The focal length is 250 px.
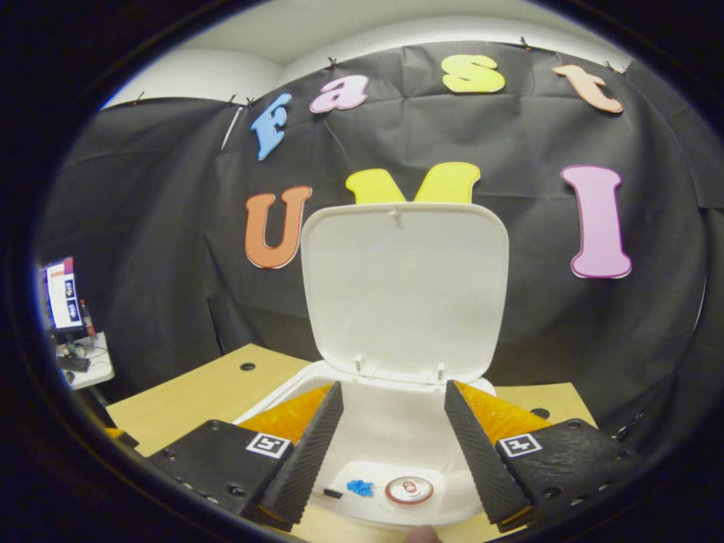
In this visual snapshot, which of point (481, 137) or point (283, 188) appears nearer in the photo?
point (481, 137)

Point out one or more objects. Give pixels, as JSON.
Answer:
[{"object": "bin", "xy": [386, 422]}, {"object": "red pop can", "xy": [409, 490]}, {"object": "blue crumpled paper", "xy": [361, 488]}]

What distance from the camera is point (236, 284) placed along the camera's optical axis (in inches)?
33.23

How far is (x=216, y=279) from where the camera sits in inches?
34.97

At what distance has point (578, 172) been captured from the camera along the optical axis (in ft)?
1.063

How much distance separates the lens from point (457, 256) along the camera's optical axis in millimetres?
181

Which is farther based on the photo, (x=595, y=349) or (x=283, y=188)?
(x=283, y=188)

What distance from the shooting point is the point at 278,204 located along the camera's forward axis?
0.743 m

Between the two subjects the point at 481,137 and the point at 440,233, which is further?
the point at 481,137

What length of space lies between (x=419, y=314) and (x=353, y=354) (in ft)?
0.303

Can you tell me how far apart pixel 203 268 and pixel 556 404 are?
52.99 inches

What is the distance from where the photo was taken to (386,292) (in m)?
0.212

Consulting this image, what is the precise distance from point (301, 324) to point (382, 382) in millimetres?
552

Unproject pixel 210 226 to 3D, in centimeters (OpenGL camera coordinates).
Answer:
(-66.7, 22.3, -87.5)

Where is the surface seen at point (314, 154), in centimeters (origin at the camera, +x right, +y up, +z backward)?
(-16.5, 41.9, -67.1)

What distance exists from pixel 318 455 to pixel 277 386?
62.1 cm

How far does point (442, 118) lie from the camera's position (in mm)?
483

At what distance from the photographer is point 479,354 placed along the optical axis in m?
0.188
